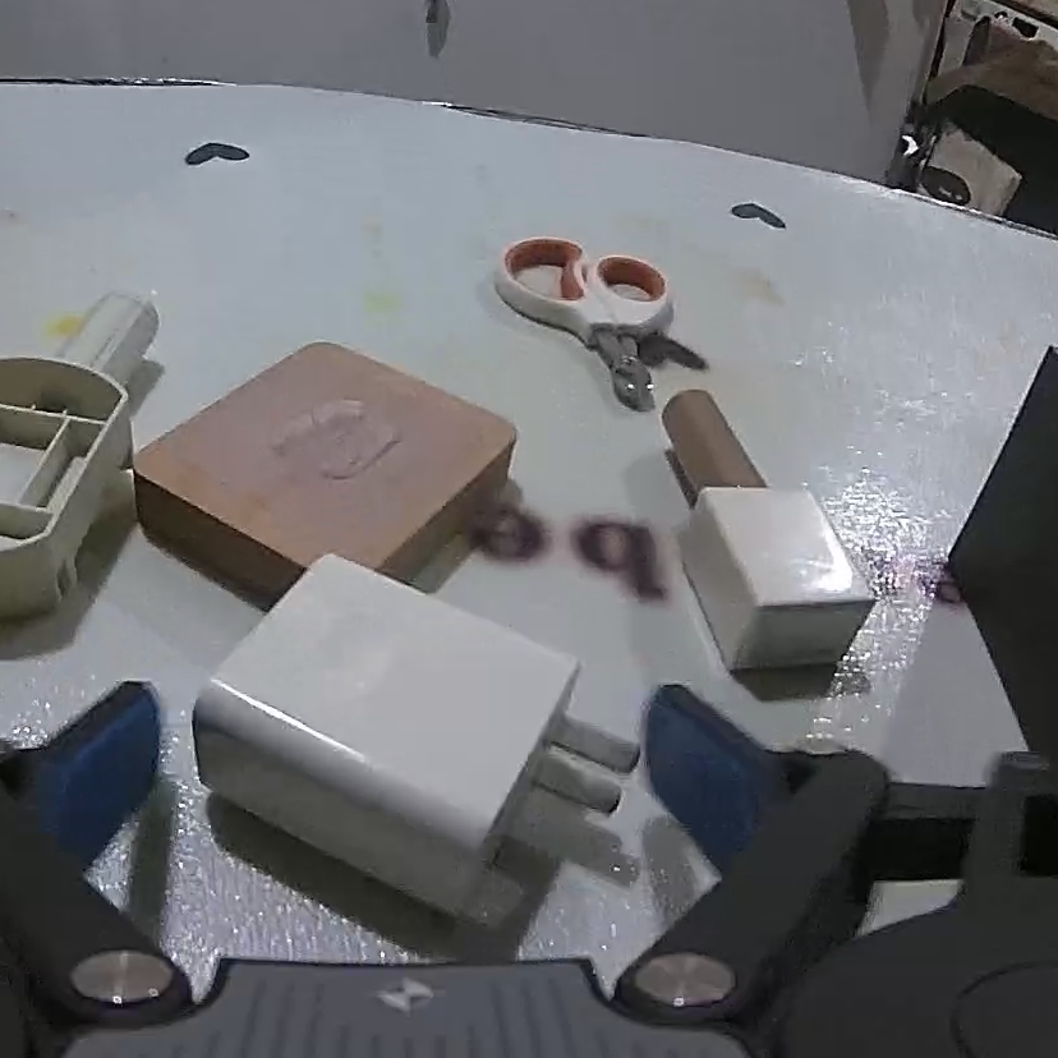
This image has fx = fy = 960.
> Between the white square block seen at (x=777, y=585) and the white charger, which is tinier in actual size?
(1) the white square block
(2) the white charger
1
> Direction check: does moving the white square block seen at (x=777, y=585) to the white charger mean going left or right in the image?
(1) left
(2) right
1
